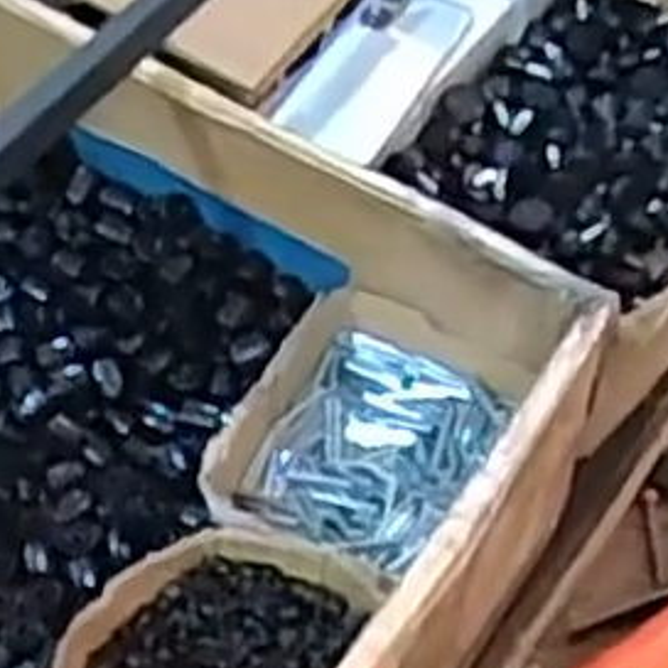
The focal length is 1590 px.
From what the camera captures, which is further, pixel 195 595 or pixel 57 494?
pixel 57 494

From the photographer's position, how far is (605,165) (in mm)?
1026

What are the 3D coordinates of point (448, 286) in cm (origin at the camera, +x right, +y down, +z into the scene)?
(6.1, -2.5, 84.2)

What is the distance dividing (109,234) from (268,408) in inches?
6.41

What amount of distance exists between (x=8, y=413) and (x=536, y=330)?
30.3 centimetres

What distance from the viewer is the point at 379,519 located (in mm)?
864

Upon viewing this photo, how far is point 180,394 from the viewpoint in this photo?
0.902m

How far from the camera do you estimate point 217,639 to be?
802 millimetres

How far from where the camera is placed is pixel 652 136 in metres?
1.037

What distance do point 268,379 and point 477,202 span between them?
213mm

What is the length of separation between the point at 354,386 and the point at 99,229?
0.182m

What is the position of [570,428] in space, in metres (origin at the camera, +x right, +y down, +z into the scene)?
(0.120, 0.048, 0.804)

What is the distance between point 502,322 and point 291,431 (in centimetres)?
14.4

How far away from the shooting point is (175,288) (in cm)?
94.5

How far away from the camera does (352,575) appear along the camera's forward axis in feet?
2.624

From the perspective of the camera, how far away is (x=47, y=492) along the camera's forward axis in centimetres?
89.6

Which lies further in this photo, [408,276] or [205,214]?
[205,214]

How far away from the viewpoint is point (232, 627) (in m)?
0.804

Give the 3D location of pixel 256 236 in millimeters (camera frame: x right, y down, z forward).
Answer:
(-46, -58, 946)

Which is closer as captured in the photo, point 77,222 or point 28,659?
point 28,659

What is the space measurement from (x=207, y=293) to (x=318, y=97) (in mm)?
158
